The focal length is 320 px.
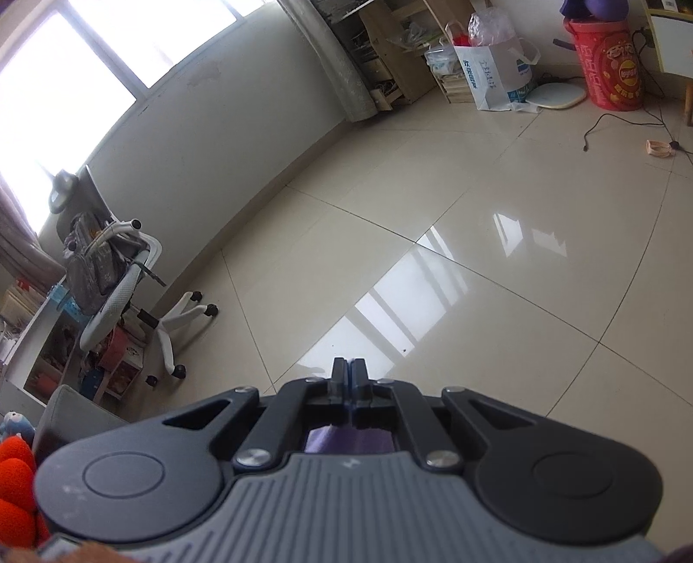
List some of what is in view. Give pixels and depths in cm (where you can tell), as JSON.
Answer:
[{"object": "tiled floor", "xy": [476, 260], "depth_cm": 74.6}, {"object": "red bucket", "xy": [612, 65]}, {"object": "white bag", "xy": [493, 73], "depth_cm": 95.7}]

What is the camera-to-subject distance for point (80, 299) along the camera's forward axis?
3.572 ft

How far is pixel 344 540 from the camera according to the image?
37 mm

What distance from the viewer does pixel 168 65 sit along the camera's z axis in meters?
1.36

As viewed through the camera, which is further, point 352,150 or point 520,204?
point 352,150

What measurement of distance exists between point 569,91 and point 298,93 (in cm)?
153.8

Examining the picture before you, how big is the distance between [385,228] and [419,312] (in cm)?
40.0

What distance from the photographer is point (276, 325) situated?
1081mm

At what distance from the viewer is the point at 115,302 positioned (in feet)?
3.35

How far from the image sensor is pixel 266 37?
149.7 cm

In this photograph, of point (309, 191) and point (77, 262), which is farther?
point (309, 191)

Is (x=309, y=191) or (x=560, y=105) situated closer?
(x=560, y=105)

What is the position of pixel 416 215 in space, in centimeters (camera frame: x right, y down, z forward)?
(22.2, -23.3, 99.8)

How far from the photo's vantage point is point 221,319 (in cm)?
134.9

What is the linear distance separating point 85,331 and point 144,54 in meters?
1.60

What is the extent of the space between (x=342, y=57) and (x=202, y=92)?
84.8 centimetres

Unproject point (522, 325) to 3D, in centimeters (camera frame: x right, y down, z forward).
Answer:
(34.8, 7.3, 57.2)

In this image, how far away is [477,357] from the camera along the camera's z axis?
0.59 m
